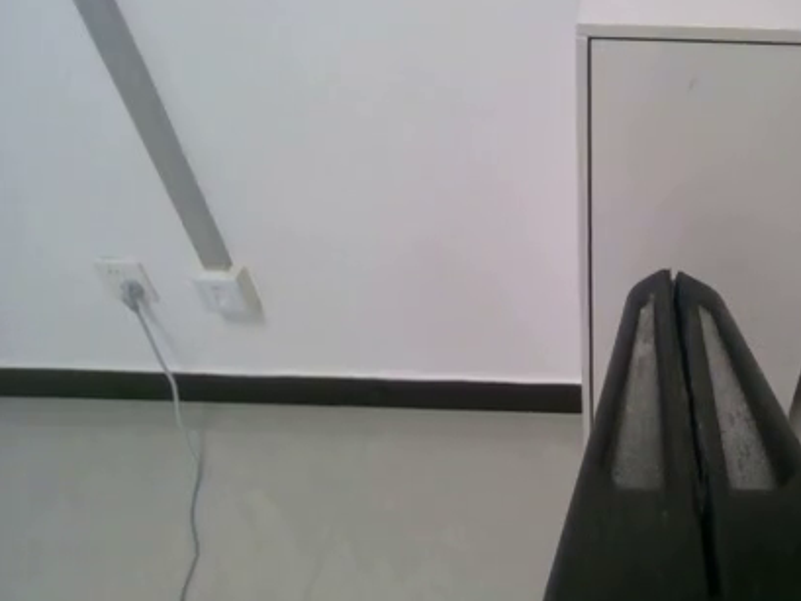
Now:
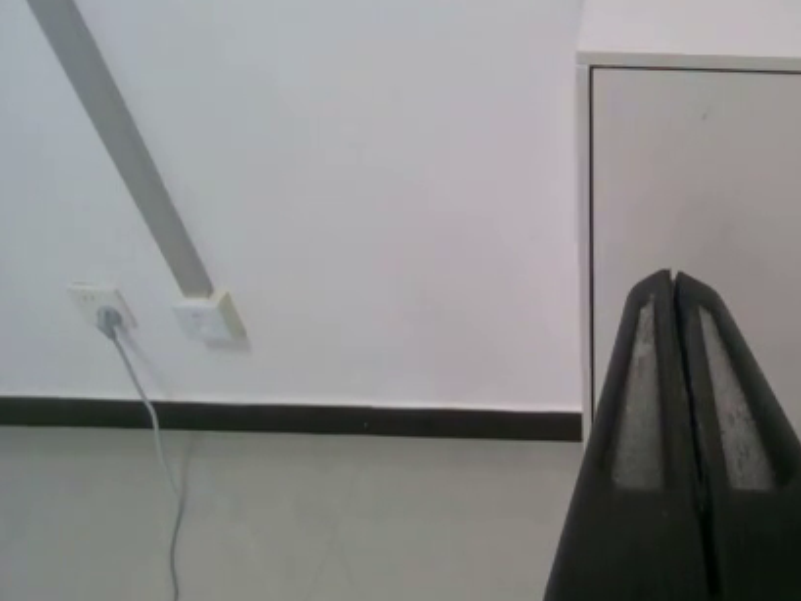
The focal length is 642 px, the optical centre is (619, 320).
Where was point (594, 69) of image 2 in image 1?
[592, 40]
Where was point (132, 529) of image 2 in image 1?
[154, 493]
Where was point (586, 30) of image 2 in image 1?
[585, 5]
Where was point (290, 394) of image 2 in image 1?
[303, 366]
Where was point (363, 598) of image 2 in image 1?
[374, 556]
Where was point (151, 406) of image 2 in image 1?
[172, 378]
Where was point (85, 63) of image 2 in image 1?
[118, 45]
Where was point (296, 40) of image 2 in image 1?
[315, 23]
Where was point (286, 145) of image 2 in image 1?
[304, 124]
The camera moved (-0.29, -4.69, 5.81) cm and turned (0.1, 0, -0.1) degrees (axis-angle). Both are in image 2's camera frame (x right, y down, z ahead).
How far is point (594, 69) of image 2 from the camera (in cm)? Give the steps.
Match in image 1: (592, 40)
Lens distortion: small
Without the rotation = (592, 40) rotated by (-0.1, 0, 0.1) degrees = (593, 41)
Parallax in y = 41 - 69 = -28 px
Pixels from centre = 41 - 320 = -279 px
Depth = (focal length * move down - pixels from centre * move ahead) / parallax = (642 * (-4.69) - (-279) * 5.81) / (-28) = (-3010.98 - (-1620.99)) / (-28) = -1389.99 / (-28) = 49.6 cm
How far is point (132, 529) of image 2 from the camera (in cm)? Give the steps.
Match in image 1: (154, 493)
Lens distortion: small
Without the rotation = (154, 493) rotated by (-0.1, 0, 0.1) degrees = (153, 493)
Parallax in y = 493 - 529 = -36 px
Pixels from centre = 493 - 320 = 173 px
Depth = (focal length * move down - pixels from centre * move ahead) / parallax = (642 * (-4.69) - 173 * 5.81) / (-36) = (-3010.98 - 1005.13) / (-36) = -4016.11 / (-36) = 111.6 cm
